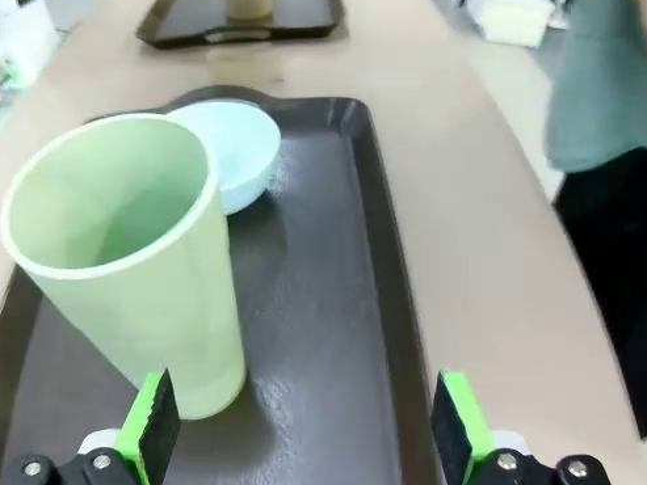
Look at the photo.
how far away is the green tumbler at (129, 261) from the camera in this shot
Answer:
0.139m
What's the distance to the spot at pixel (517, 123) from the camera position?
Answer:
1.916m
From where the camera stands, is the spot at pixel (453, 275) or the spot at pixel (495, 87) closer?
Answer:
the spot at pixel (453, 275)
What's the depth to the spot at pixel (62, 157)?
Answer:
0.183m
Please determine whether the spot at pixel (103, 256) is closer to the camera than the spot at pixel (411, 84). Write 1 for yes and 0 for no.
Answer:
1
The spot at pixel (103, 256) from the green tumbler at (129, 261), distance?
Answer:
0.094m
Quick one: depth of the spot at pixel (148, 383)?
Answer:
0.122m
